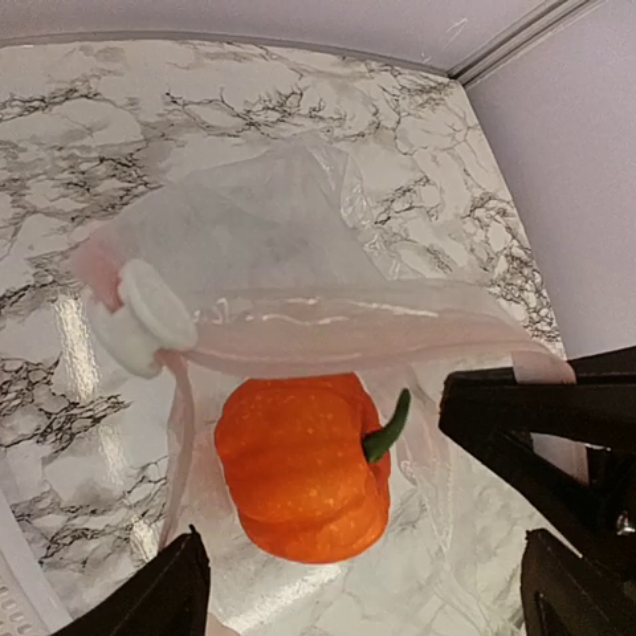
> Which way is the white slotted basket at (13,602), left or right of the gripper jaws?
Left.
> In the gripper's own frame, where vertically is the white slotted basket at (13,602) compared with the gripper's line of pointing? I need it in inches.
6 inches down.
> Forward distance along the gripper's axis, fingertips to the green stem at (375,443)? I need it in inches.
2 inches.
> Are you pointing at the green stem at (375,443) closely enough that the miss is under 1 inch? Answer yes or no.
Yes.
